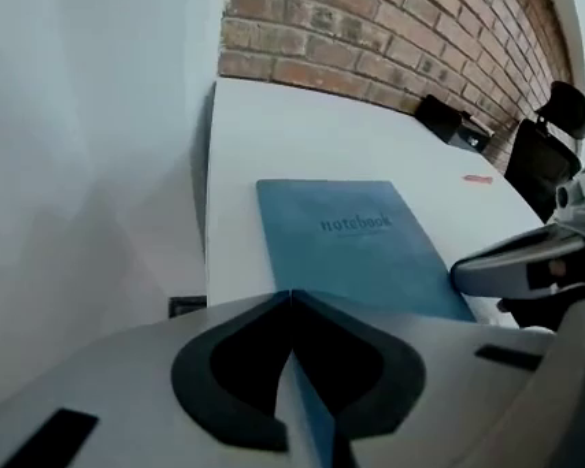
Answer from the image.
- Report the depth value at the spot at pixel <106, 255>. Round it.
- About 28 cm.
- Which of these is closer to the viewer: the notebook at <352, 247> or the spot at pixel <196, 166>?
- The notebook at <352, 247>.
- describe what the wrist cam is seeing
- A blue-teal notebook lies on a white table with gripper parts in the foreground, a brick wall behind and a black chair at the right.
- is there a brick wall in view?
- Yes, behind the table.
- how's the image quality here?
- Somewhat soft and low-res, but usable.
